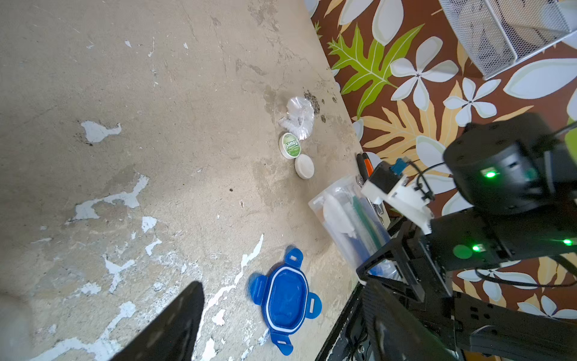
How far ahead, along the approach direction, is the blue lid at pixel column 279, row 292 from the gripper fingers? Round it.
13 centimetres
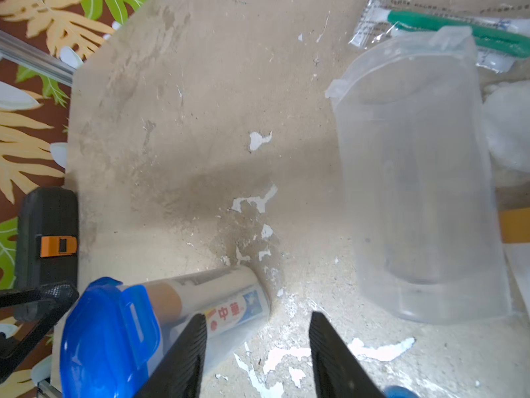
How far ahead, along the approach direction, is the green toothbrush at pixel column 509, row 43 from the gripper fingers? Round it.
11 centimetres
